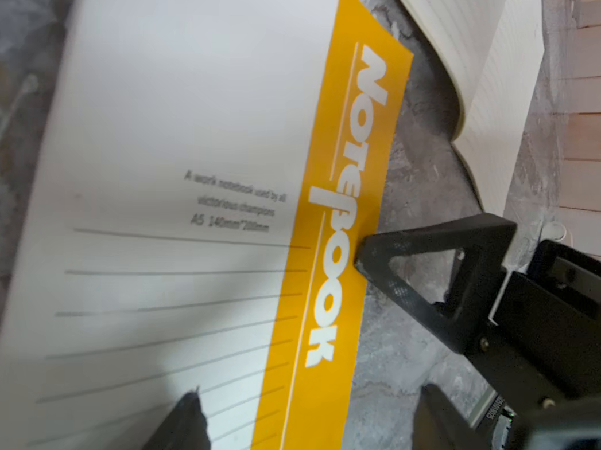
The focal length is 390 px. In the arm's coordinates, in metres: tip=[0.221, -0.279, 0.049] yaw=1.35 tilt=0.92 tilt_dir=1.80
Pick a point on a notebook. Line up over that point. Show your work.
Notebook: at (212, 172)
Spot straight below the gripper: (226, 353)
Gap right in the image ≈ -0.006 m
Gap up in the image ≈ 0.052 m
Image right, in the arm's axes = (cos(yaw), sin(yaw)) = (cos(1.35), sin(1.35)) = (0.219, 0.976)
Image up, in the arm's axes = (-sin(yaw), cos(yaw)) = (-0.976, 0.219)
Move = gap right × image right + gap up × image up = -0.006 × (0.219, 0.976) + 0.052 × (-0.976, 0.219) = (-0.052, 0.006) m
Target = tip + move = (0.221, -0.279) + (-0.052, 0.006) = (0.169, -0.273) m
Distance to move = √((-0.052)² + 0.006²) = 0.052 m
Already lined up (within 0.02 m)? 0.052 ≥ 0.02, so no
